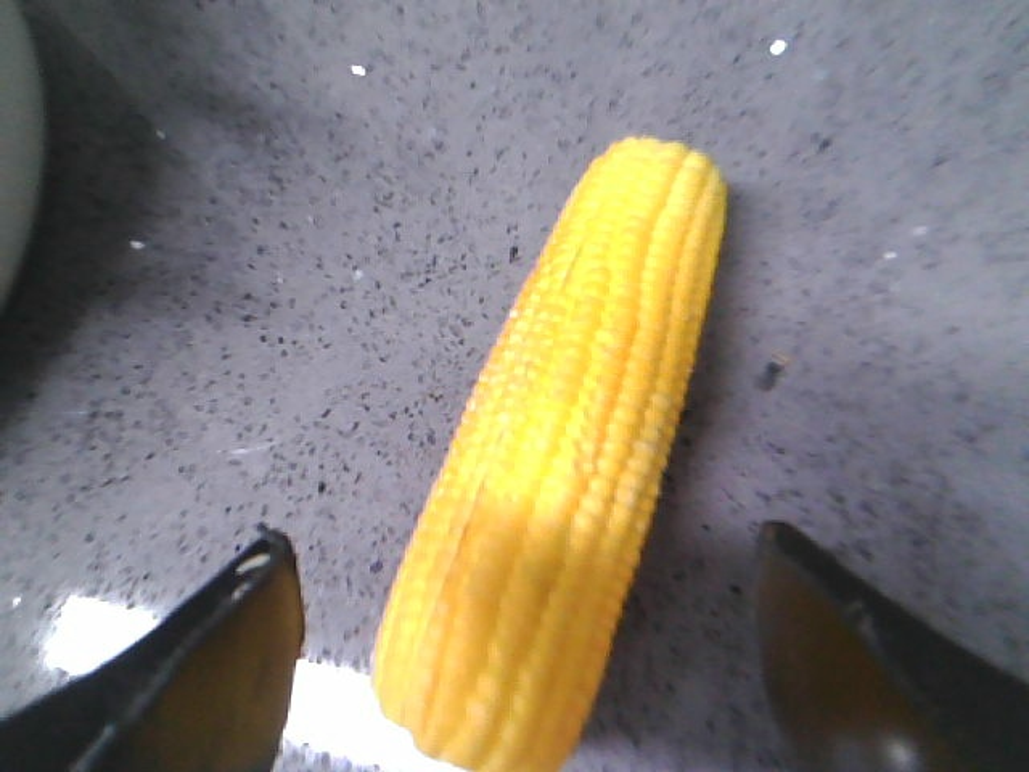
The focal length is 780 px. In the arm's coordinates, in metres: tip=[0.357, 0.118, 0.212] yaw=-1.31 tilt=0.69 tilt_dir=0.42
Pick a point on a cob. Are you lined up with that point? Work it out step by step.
Cob: at (563, 467)
Going straight down, the gripper lands at: (555, 596)
Error right in the image ≈ 0.003 m
Error up in the image ≈ 0.026 m
Image right, in the arm's axes = (cos(yaw), sin(yaw)) = (cos(-1.31), sin(-1.31)) = (0.258, -0.966)
Image up, in the arm's axes = (-sin(yaw), cos(yaw)) = (0.966, 0.258)
Move = error right × image right + error up × image up = 0.003 × (0.258, -0.966) + 0.026 × (0.966, 0.258) = (0.026, 0.004) m
New position = tip + move = (0.357, 0.118) + (0.026, 0.004) = (0.383, 0.122) m
Distance to move = √(0.026² + 0.004²) = 0.026 m
Lined up (within 0.02 m)? 0.026 ≥ 0.02, so no
